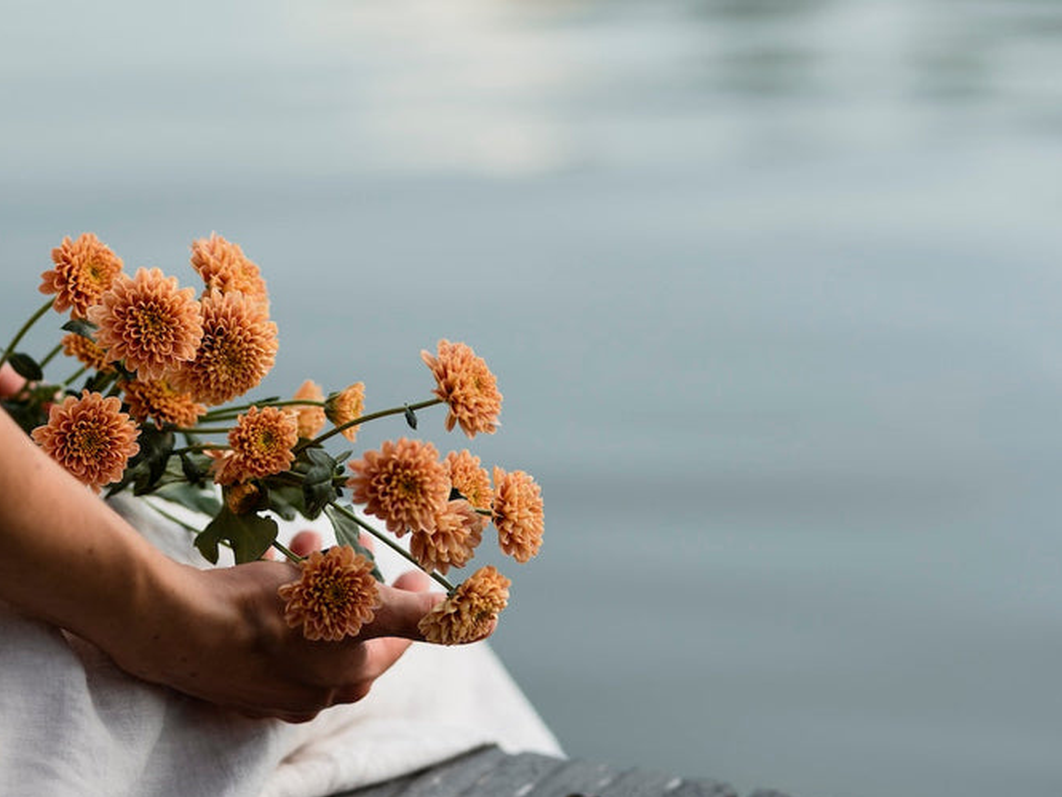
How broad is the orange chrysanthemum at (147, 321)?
4.7 cm.
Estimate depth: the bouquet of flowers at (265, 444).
119.4 cm.
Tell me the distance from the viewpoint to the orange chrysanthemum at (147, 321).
118.8 cm.
